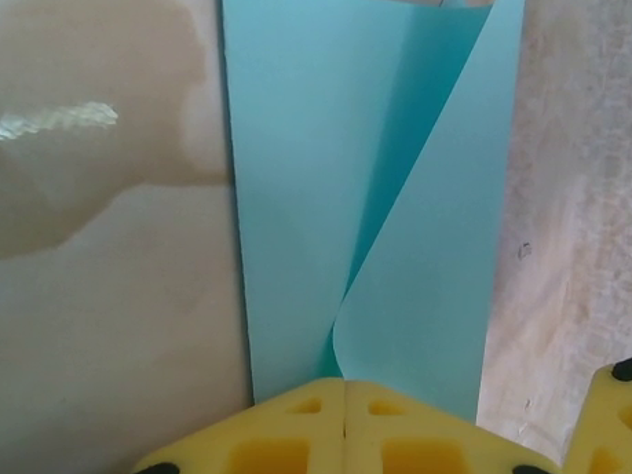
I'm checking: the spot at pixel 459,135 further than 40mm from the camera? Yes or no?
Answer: Yes
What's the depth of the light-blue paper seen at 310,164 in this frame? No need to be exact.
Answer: Approximately 9cm.
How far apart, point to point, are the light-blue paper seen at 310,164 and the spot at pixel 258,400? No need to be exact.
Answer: Straight line: 4cm.
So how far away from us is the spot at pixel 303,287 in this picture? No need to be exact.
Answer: I'd estimate 9cm.
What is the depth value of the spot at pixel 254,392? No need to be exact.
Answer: Estimated at 9cm.
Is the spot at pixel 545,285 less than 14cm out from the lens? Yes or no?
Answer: No
